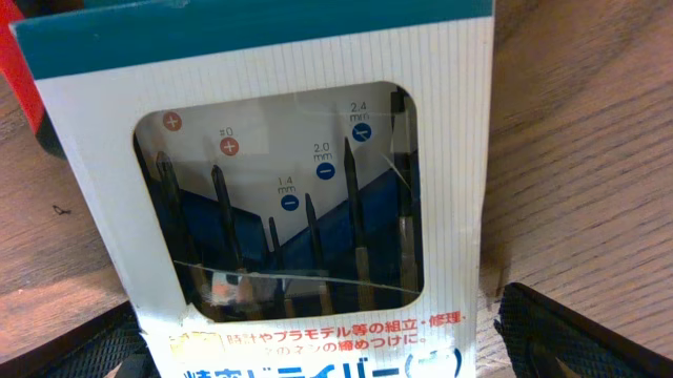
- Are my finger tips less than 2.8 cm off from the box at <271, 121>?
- no
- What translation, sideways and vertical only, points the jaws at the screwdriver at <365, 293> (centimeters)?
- 0.7 cm to the right, then 2.1 cm up
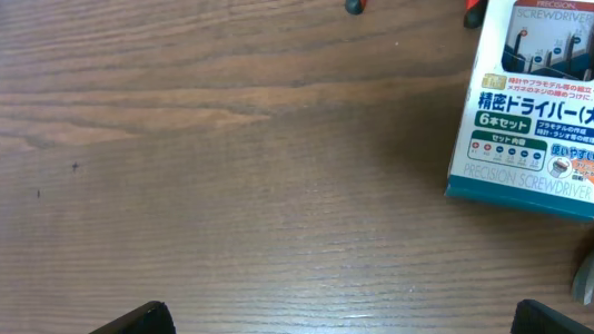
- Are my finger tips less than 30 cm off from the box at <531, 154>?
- yes
